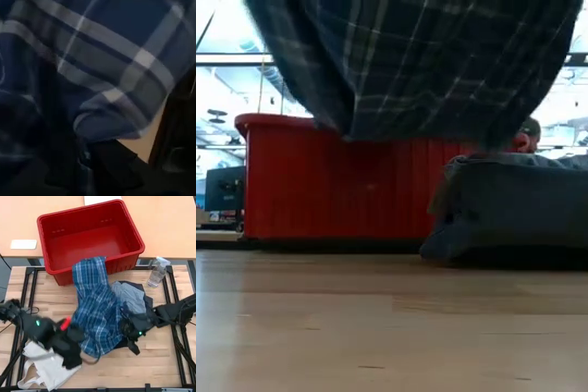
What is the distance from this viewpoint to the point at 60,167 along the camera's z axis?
0.068 m

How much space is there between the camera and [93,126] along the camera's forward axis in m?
0.099

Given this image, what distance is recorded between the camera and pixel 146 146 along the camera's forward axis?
16.42 inches

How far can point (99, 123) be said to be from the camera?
0.102m

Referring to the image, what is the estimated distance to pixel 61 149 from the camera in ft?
0.257

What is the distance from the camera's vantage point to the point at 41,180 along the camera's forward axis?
61 mm
